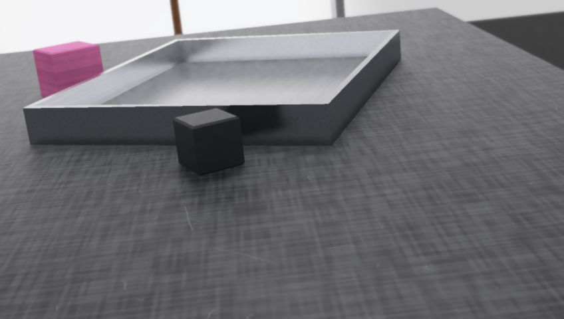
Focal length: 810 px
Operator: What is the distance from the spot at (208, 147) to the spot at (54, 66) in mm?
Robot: approximately 210 millimeters
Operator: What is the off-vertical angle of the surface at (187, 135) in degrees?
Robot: approximately 0 degrees
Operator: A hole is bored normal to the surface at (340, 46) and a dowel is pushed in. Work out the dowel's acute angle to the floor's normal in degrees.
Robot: approximately 90 degrees
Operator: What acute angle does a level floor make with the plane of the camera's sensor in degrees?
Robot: approximately 72 degrees
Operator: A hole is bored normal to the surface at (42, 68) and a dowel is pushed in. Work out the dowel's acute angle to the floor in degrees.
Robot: approximately 0 degrees
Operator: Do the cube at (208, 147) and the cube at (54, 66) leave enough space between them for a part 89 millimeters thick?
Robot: yes
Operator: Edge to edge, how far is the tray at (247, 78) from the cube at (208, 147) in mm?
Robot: approximately 13 millimeters
